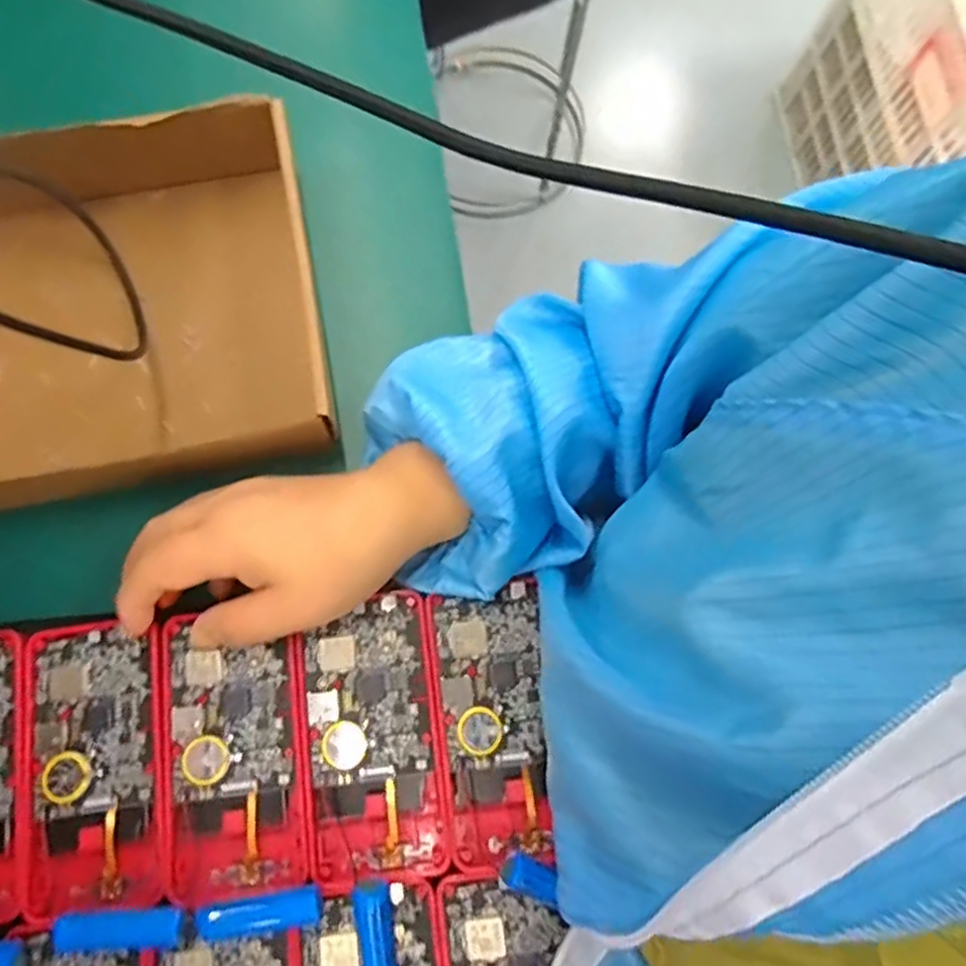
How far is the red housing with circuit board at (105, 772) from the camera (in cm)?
31.3
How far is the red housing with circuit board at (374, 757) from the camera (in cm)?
31.7
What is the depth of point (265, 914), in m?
0.285
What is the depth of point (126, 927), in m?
0.282
